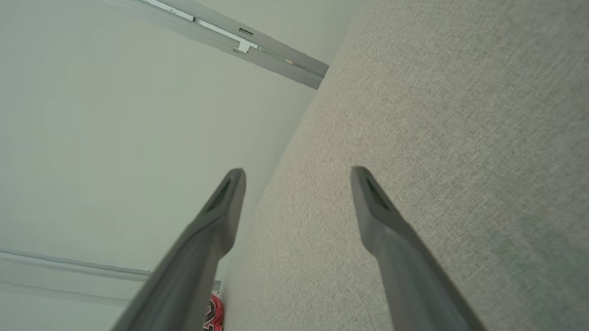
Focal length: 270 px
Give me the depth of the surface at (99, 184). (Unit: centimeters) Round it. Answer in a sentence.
The surface at (99, 184) appears at a camera distance of 82 centimeters.
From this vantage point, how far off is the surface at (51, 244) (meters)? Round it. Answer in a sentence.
Seen from the camera, the surface at (51, 244) lies at a depth of 0.92 meters.
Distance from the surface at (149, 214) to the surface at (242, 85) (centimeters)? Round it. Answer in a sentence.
The estimated distance from the surface at (149, 214) to the surface at (242, 85) is 57 centimeters.
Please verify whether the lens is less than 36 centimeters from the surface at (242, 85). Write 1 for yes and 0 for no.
0
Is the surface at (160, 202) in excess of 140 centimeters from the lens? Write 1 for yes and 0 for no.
0
